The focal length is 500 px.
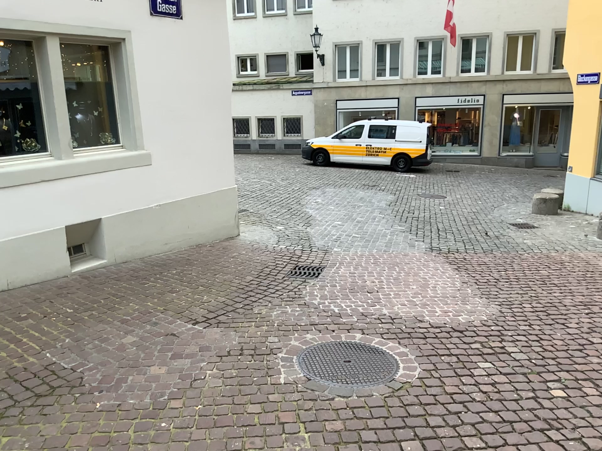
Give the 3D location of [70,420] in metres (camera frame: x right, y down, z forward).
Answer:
(-1.23, 1.07, 2.74)

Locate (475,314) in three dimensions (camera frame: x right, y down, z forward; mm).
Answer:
(1593, 793, 4445)

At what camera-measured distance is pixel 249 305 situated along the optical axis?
181 inches

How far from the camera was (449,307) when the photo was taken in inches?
182

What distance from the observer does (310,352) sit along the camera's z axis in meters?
3.65

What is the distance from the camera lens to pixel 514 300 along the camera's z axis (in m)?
4.81

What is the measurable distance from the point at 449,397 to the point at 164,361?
1.89m

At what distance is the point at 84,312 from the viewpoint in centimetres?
436

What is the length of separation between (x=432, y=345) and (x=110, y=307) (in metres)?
2.79

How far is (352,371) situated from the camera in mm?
3359

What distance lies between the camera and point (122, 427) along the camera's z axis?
2.68 metres

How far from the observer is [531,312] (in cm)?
450

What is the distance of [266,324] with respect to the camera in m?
4.16

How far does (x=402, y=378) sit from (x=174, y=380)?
58.1 inches

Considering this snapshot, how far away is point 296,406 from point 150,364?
1132 mm

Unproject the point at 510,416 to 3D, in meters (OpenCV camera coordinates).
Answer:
(1.21, 1.08, 2.82)
